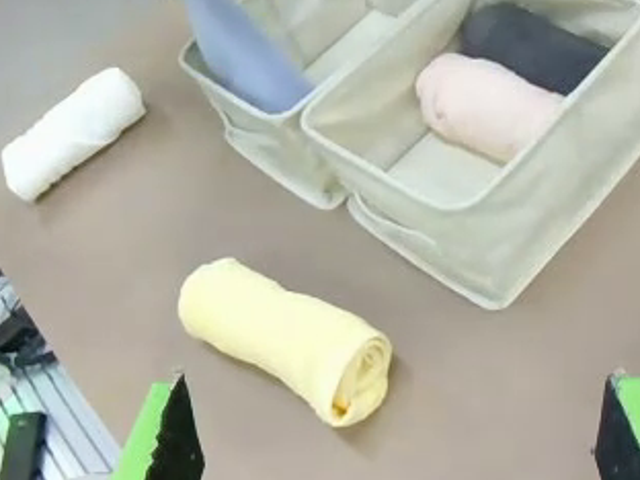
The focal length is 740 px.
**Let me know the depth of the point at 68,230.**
0.941 m or so.

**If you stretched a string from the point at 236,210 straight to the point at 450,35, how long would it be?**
~0.305 m

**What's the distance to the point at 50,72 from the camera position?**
3.019 m from the camera.

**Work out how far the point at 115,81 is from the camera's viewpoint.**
Somewhere near 0.979 m.

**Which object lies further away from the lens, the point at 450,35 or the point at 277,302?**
The point at 450,35 is the farther one.

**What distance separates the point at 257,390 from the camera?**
That's 0.695 m.

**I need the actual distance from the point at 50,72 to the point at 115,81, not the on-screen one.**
~2.278 m

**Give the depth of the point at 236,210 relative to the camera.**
Maybe 0.841 m.

